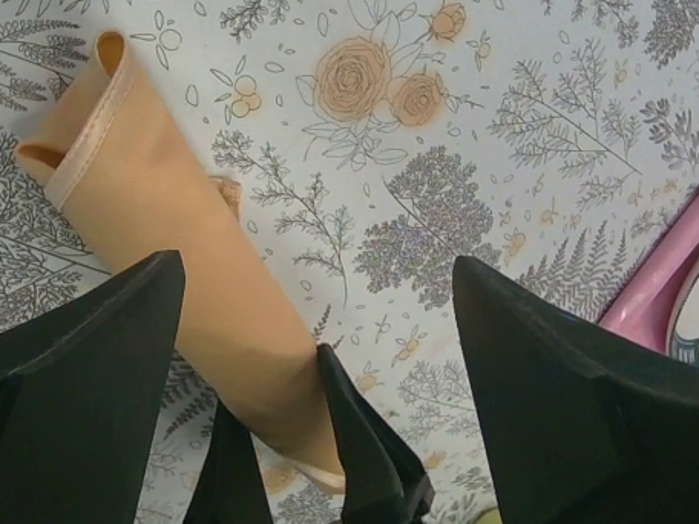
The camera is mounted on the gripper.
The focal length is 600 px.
how far in front of the tool tip is the triangular peach-orange cloth napkin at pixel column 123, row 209, along the approach
Answer in millimeters. A rough figure will do.
43
Should the hand be moved left or right to match up with the triangular peach-orange cloth napkin?
left
